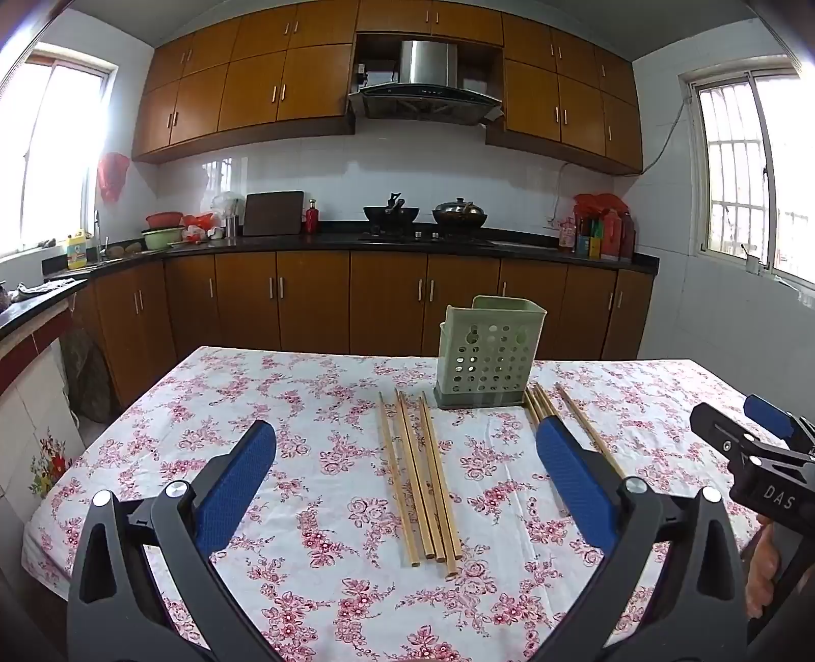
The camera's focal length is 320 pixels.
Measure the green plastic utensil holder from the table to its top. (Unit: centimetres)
13.5 cm.
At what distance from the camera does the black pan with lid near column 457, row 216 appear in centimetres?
158.8 cm.
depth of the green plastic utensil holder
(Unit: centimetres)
38.2 cm.
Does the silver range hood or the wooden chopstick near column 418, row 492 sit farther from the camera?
The silver range hood.
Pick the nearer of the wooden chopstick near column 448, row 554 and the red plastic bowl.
The wooden chopstick.
